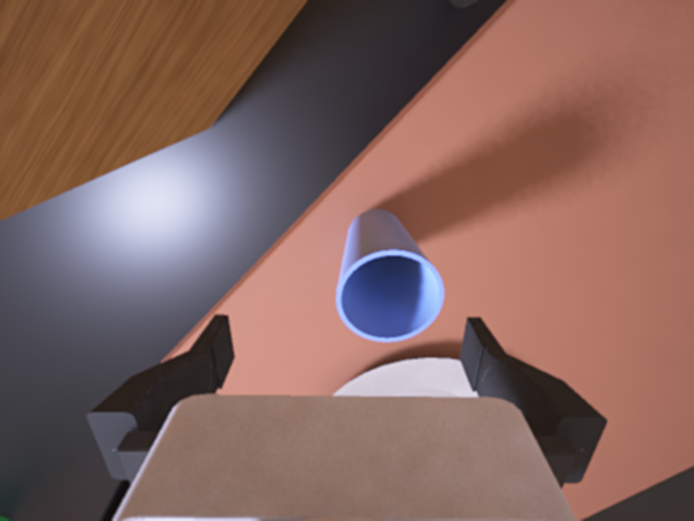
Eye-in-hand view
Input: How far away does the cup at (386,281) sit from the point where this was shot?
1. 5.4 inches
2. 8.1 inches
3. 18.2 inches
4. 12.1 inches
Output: 4.
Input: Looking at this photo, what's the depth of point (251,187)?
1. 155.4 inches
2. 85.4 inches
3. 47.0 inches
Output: 3.
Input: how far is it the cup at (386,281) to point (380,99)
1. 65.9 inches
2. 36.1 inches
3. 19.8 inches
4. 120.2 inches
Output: 2.
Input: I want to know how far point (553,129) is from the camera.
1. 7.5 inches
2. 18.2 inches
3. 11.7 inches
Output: 3.
